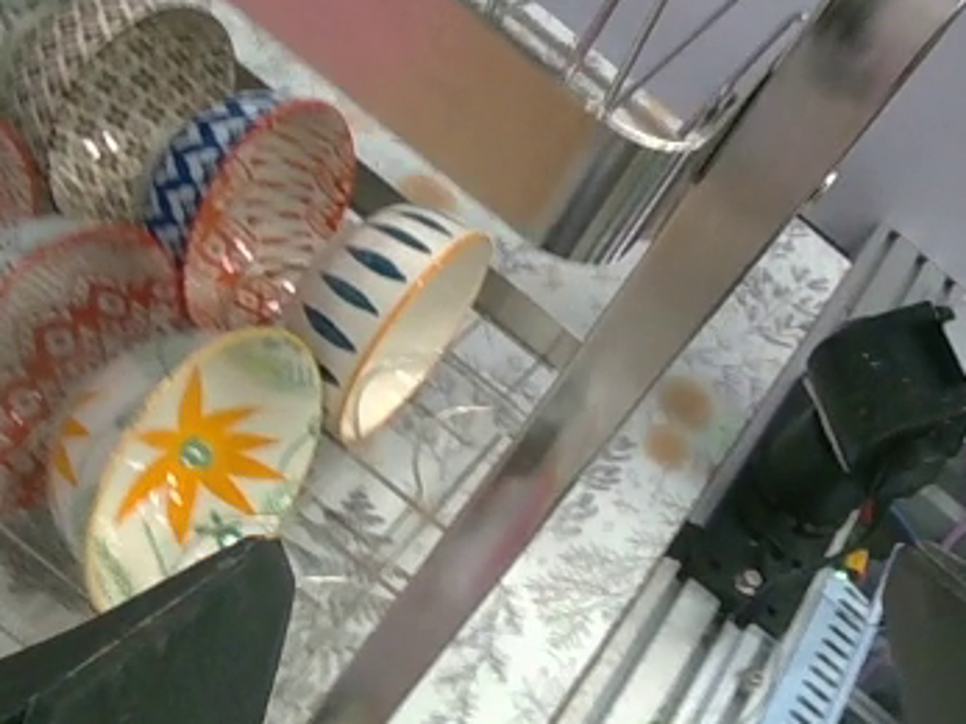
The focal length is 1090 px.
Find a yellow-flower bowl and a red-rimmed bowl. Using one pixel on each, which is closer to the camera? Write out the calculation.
Yellow-flower bowl: pixel (185, 452), depth: about 44.3 cm
Red-rimmed bowl: pixel (29, 307), depth: about 36.5 cm
Compare the depths: 36.5 < 44.3
Closer: red-rimmed bowl
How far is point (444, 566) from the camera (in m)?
0.30
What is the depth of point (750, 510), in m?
0.62
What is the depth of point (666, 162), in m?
0.17
